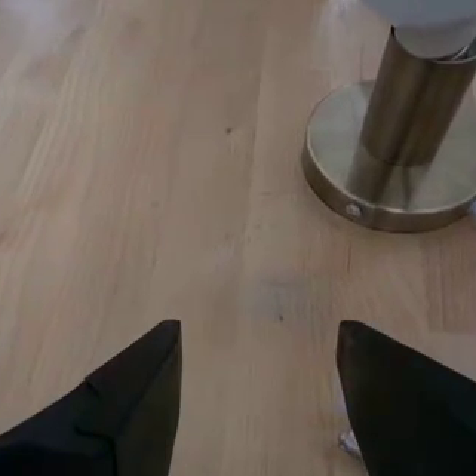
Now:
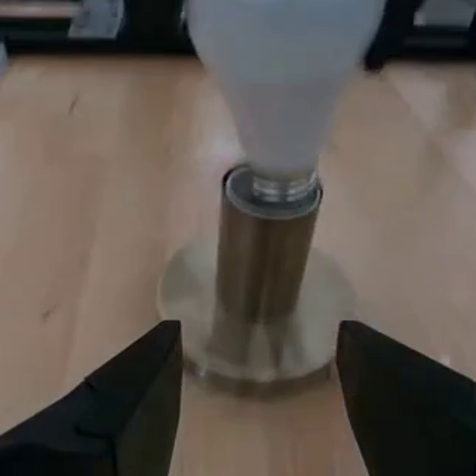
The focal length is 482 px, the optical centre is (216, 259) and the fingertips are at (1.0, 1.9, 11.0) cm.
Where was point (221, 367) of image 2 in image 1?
[358, 202]
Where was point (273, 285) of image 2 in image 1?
[418, 135]
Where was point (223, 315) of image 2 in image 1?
[364, 155]
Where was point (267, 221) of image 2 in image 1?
[430, 67]
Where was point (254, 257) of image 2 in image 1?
[406, 107]
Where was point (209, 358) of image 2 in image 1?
[352, 192]
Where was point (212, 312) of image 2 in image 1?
[355, 152]
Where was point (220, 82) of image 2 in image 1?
out of view
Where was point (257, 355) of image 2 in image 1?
[391, 194]
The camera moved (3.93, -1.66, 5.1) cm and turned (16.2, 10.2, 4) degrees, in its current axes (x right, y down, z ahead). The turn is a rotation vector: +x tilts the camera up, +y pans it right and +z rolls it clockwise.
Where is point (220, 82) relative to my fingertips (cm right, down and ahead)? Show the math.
In image 1: out of view, so can't triangulate
Depth ~ 15.2 cm
Right of the camera = (x - centre x) * depth / focal length = (220 - 216) * 15.2 / 482 = 0.1 cm
Down from the camera = (y - centre y) * depth / focal length = (82 - 259) * 15.2 / 482 = -5.6 cm
From the fingertips = (right, down, depth) - fingertips = (0.1, -5.6, 15.2) - (1.0, 1.9, 11.0) = (-0.9, -7.5, 4.2) cm
Between the fingers? no
